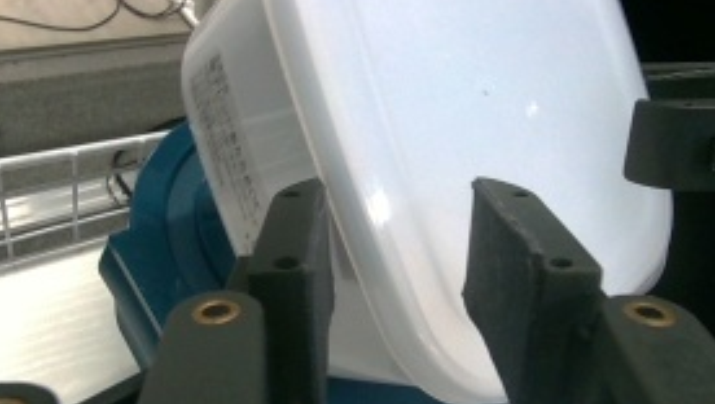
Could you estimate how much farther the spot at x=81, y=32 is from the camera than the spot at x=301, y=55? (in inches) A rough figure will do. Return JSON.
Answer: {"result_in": 63}
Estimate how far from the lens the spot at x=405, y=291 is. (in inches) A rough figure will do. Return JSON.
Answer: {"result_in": 5}
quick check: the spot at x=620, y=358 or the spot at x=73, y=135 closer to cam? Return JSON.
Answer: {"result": "spot at x=620, y=358"}
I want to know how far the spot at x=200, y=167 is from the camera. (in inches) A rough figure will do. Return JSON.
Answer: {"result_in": 8}
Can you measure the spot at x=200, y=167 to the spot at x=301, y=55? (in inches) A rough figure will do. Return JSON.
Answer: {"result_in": 4}
